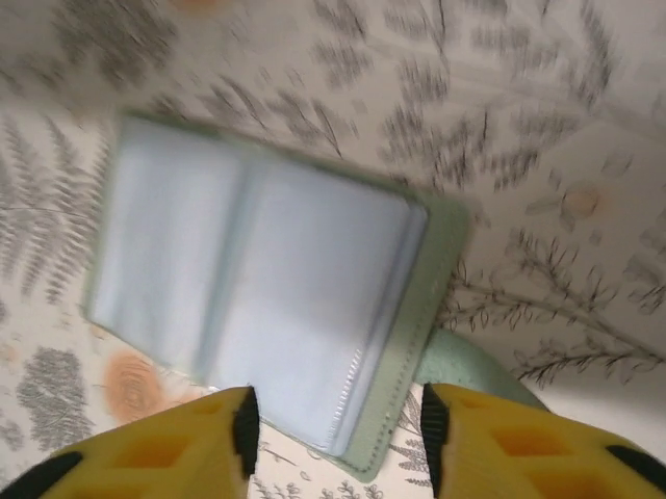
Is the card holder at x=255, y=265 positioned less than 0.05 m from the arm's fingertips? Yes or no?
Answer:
No.
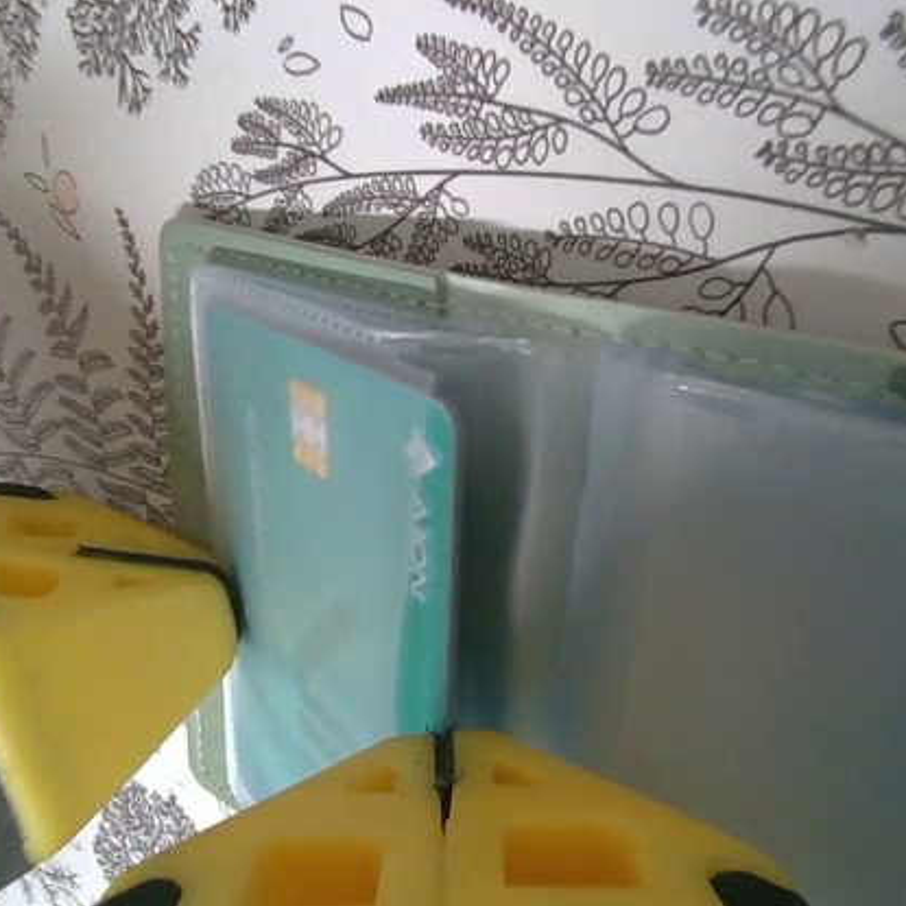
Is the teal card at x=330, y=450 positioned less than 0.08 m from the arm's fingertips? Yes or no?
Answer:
Yes.
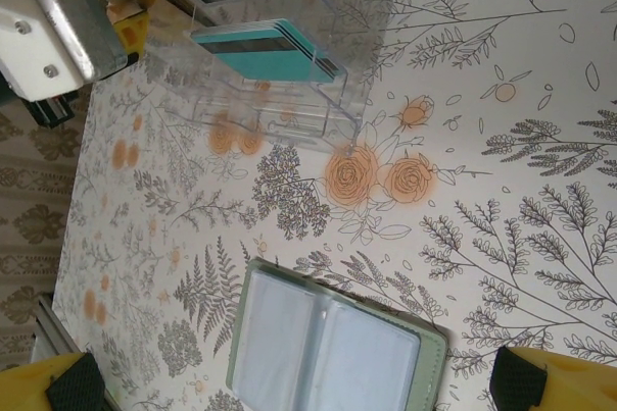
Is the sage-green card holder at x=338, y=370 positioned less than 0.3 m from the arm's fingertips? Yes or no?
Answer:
Yes.
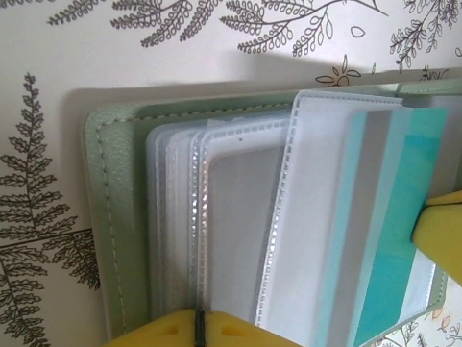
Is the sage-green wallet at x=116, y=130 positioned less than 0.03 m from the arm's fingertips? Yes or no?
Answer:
No.
